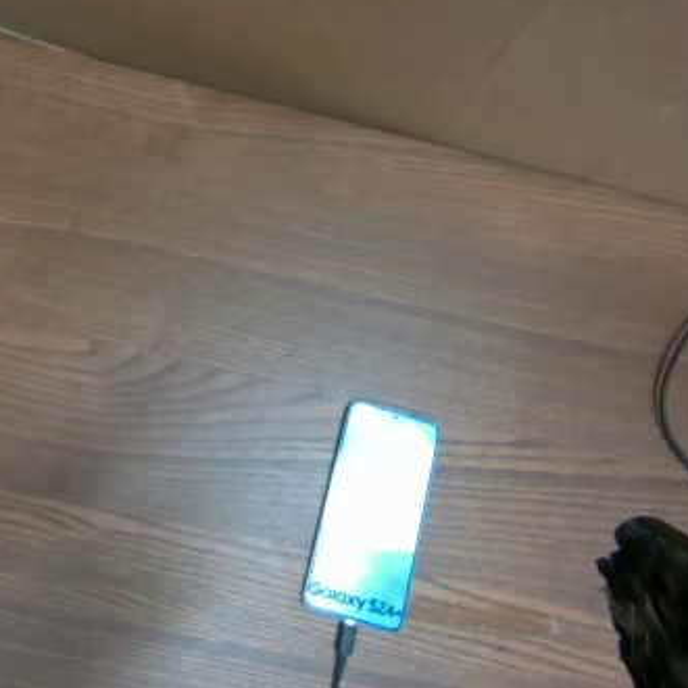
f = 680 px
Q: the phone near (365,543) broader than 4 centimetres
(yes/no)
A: yes
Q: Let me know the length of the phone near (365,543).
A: 15.5 centimetres
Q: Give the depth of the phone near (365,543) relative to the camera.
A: 50.3 centimetres
